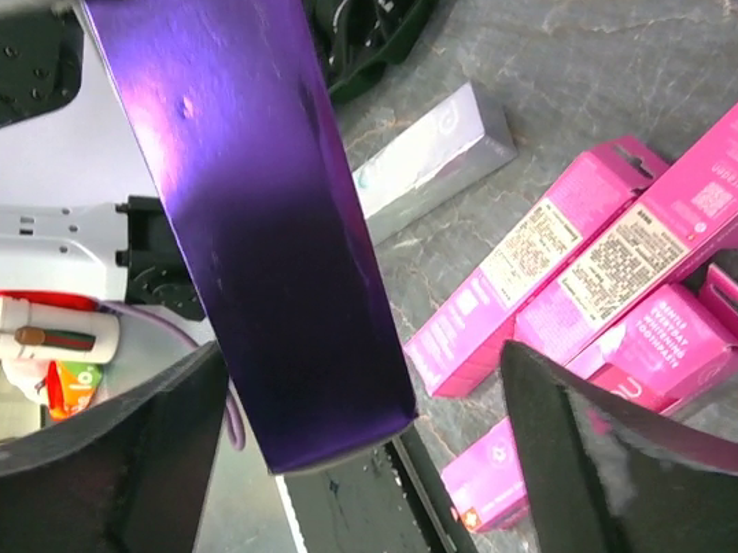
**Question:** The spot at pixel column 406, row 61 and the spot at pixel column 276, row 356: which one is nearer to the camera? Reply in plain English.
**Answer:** That's the spot at pixel column 276, row 356.

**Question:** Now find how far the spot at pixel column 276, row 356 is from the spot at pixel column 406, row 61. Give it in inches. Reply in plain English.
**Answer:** 15.3 inches or so.

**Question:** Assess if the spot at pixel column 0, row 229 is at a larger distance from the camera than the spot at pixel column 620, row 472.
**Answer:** yes

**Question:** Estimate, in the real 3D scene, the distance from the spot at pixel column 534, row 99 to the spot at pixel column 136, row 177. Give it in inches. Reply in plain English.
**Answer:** Around 22.9 inches.

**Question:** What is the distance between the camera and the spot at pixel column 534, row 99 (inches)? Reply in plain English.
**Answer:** It's roughly 13.5 inches from the lens.

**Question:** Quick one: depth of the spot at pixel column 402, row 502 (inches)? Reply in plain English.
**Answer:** Approximately 14.2 inches.

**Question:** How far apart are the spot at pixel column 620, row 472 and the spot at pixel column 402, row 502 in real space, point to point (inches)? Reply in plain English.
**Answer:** Around 12.2 inches, point to point.

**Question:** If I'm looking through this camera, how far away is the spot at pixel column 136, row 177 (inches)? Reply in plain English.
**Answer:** That's 29.0 inches.

